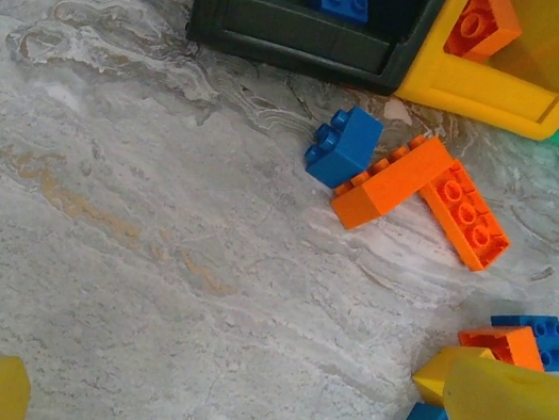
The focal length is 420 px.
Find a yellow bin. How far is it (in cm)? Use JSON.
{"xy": [512, 92], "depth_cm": 24.6}
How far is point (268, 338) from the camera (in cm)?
20.7
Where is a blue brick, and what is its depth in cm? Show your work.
Pixel: (342, 152)
Edge pixels: (321, 180), (365, 113)
Size in the image = sqrt((365 - 321)**2 + (180 - 113)**2) = 80 px
True size ~ 4.2 cm
Depth = focal length * true size / size in the image = 420 * 4.2 / 80 = 22.1 cm
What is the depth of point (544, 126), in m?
0.260
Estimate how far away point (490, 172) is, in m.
0.285
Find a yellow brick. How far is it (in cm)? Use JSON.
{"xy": [429, 377], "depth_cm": 21.8}
